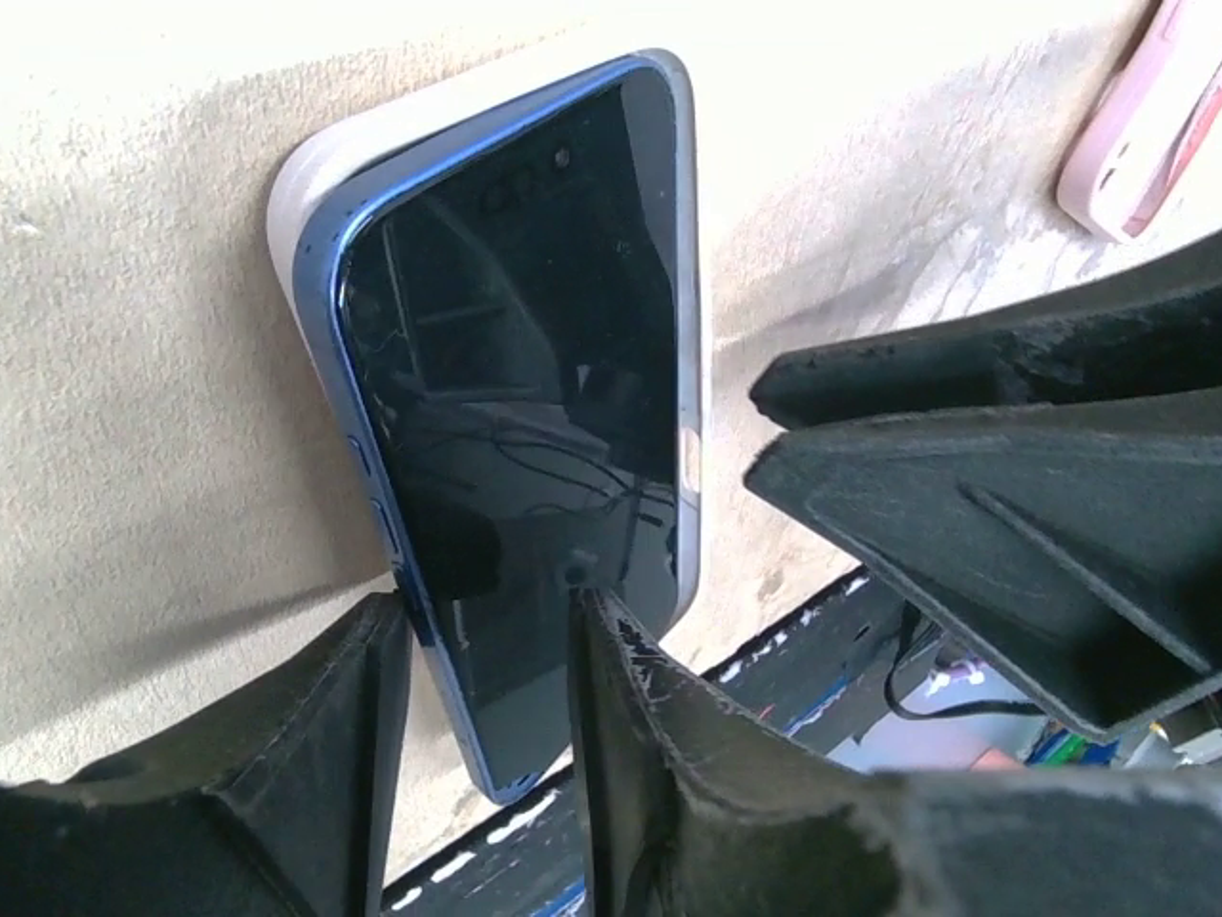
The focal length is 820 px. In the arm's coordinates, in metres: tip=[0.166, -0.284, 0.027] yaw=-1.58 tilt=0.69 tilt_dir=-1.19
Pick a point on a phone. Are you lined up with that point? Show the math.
Phone: pixel (491, 281)
Spot straight below the gripper: (486, 599)
Error right in the picture: about 0.002 m
Error up in the picture: about 0.060 m
Picture right, in the arm's axes = (cos(yaw), sin(yaw)) = (cos(-1.58), sin(-1.58)) = (-0.009, -1.000)
Picture up, in the arm's axes = (-sin(yaw), cos(yaw)) = (1.000, -0.009)
Move = error right * picture right + error up * picture up = 0.002 * (-0.009, -1.000) + 0.060 * (1.000, -0.009) = (0.060, -0.003) m
Goal = tip + move = (0.166, -0.284) + (0.060, -0.003) = (0.226, -0.287) m
Length of the move = sqrt(0.060^2 + (-0.003)^2) = 0.060 m
Lined up (within 0.02 m)? 0.060 >= 0.02, so no
